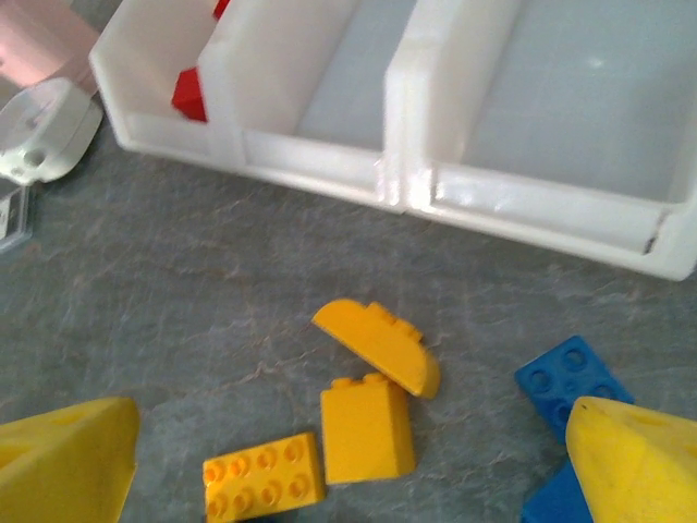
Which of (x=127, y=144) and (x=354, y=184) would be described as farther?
(x=127, y=144)

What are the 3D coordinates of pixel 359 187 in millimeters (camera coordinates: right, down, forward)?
(4, -37, 223)

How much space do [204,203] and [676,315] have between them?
11.34 inches

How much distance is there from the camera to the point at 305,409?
0.749 ft

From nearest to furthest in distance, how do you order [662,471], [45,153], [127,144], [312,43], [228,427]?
[662,471], [228,427], [312,43], [127,144], [45,153]

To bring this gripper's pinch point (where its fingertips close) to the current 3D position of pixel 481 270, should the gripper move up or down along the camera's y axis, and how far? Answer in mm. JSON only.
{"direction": "up", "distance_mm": 29}

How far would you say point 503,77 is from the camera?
24.9 centimetres

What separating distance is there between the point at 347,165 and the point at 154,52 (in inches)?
8.12

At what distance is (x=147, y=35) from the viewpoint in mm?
311

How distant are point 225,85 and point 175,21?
14.0cm

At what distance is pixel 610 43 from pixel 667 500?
0.245 metres

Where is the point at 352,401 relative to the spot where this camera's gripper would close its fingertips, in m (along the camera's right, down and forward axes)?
(-0.001, 0.028, 0.095)

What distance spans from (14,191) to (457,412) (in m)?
0.436

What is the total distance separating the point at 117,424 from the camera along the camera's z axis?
0.278ft

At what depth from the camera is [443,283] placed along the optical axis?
0.224 m

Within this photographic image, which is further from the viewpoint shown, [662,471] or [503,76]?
[503,76]

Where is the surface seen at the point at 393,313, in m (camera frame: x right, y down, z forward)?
(0.022, 0.030, 0.229)

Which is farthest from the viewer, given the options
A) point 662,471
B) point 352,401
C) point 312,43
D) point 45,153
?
point 45,153

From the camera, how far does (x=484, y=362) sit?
0.666 ft

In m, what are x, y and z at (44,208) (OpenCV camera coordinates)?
(-0.284, -0.045, 0.388)

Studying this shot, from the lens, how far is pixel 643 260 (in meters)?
0.164

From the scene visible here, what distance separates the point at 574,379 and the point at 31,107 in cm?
48.6

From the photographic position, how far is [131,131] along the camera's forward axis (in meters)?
0.312

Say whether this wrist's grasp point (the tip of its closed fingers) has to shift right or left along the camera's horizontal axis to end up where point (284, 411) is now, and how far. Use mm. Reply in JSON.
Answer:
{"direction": "left", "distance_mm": 38}

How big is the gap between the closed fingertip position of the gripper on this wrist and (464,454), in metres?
0.124

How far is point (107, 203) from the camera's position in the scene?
355 mm

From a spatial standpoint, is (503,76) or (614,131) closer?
(614,131)
